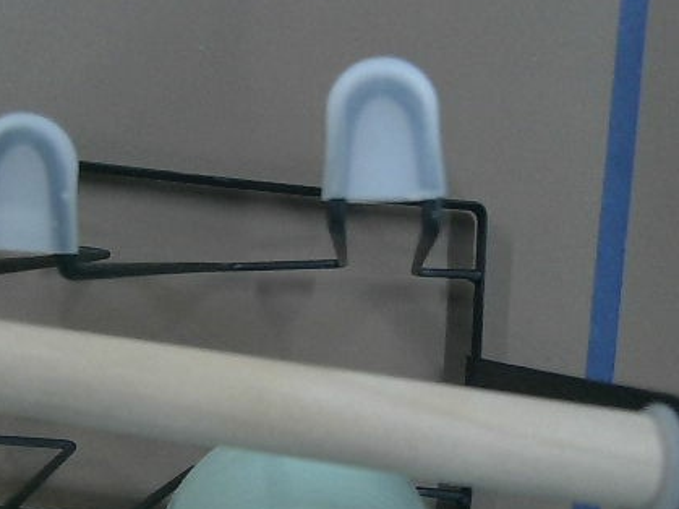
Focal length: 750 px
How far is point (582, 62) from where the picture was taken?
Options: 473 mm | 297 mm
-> 297 mm
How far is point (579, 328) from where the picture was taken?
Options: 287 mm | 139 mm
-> 287 mm
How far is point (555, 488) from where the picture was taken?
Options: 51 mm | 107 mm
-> 107 mm
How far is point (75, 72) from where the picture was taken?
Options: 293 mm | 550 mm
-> 293 mm
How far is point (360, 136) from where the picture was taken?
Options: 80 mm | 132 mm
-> 132 mm
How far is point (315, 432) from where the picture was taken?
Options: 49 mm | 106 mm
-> 106 mm
